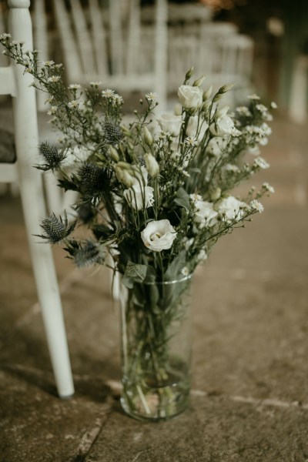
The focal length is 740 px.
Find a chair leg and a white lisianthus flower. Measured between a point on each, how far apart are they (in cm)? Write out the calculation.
Chair leg: pixel (46, 285), depth ≈ 132.9 cm
White lisianthus flower: pixel (159, 235), depth ≈ 113.5 cm
Gap across the image ≈ 22.1 cm
Depth gap = 132.9 − 113.5 = 19.4 cm
Distance = √(gap across the image² + depth gap²) = √(22.1² + 19.4²) = 29.4 cm
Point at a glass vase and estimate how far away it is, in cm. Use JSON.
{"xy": [155, 348], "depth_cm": 130.8}
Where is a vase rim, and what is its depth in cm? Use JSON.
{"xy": [168, 282], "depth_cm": 124.4}
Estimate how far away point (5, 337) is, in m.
1.620
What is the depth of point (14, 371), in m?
1.477
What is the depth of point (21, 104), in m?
1.240
